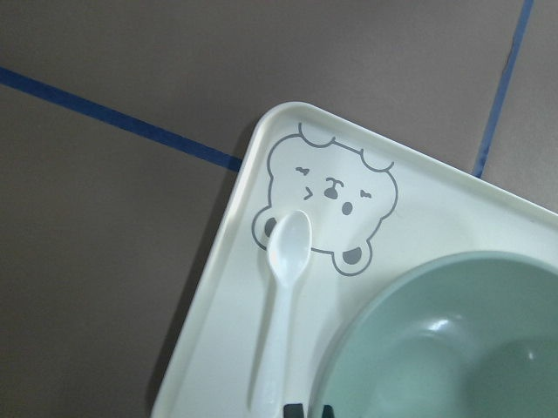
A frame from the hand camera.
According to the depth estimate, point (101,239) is 271 millimetres from the camera.
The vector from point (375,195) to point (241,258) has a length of 118 millimetres.
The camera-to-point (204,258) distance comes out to 288 millimetres.
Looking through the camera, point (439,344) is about 201 millimetres away.
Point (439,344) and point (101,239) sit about 216 millimetres from each other.
